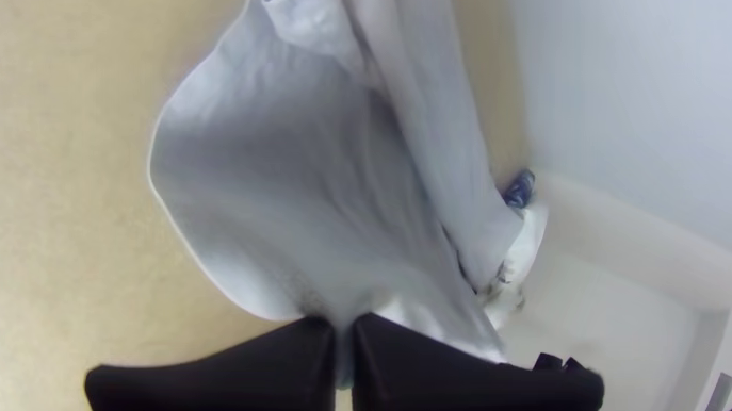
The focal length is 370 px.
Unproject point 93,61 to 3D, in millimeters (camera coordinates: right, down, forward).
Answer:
(-100, -56, 101)

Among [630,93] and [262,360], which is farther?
[630,93]

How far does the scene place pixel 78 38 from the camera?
0.093m

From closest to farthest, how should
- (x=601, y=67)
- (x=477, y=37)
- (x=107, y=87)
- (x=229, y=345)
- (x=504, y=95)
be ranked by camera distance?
1. (x=107, y=87)
2. (x=229, y=345)
3. (x=477, y=37)
4. (x=504, y=95)
5. (x=601, y=67)

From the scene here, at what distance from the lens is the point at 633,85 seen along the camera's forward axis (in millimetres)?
614

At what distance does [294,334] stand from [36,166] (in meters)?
0.115

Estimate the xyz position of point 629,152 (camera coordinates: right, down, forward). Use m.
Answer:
(0.737, -0.154, 0.828)

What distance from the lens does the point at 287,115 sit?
176 millimetres

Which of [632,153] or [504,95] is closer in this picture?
[504,95]

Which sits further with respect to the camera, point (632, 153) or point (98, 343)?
point (632, 153)

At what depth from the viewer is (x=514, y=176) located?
2.426 ft

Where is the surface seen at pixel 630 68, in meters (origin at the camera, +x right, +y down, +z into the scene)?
(0.552, -0.288, 0.579)

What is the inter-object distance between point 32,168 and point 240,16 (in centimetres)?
11.3

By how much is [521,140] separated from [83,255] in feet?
2.453

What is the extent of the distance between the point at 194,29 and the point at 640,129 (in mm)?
968

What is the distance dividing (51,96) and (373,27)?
0.534 ft

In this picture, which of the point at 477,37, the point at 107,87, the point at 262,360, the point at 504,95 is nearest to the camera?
the point at 262,360

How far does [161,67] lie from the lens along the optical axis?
126mm

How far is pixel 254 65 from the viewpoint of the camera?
0.153 m

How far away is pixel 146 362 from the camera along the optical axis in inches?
6.30

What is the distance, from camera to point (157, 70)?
0.410 feet

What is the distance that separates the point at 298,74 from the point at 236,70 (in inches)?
1.35

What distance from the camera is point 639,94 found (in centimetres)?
62.2
